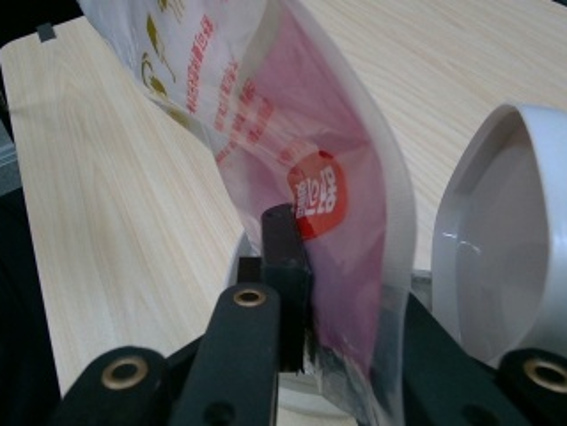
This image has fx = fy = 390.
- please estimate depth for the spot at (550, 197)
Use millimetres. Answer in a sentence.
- Seen from the camera, the spot at (550, 197) lies at a depth of 87 millimeters.
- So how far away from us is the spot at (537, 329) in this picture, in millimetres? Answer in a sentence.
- In this image, the depth of the spot at (537, 329) is roughly 85 millimeters.
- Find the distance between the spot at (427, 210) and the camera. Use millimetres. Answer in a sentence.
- The z-distance from the camera to the spot at (427, 210) is 300 millimeters.
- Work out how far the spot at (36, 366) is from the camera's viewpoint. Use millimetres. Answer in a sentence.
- The spot at (36, 366) is at a depth of 335 millimeters.
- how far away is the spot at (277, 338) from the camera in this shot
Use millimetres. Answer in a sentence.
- From the viewpoint of this photo, the spot at (277, 338) is 63 millimeters away.
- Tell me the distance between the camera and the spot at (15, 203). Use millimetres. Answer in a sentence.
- The spot at (15, 203) appears at a camera distance of 435 millimeters.
